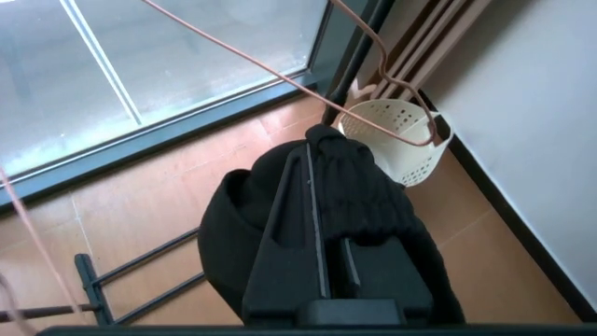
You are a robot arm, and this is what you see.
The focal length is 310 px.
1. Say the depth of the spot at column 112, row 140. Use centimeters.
roughly 127.0 centimeters
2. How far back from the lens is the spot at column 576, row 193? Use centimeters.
roughly 112.7 centimeters
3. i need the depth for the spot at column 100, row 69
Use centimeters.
roughly 96.1 centimeters
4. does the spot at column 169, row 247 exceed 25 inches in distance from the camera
yes
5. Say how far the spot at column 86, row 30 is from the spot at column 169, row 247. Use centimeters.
roughly 78.2 centimeters
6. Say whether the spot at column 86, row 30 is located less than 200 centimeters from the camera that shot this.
yes
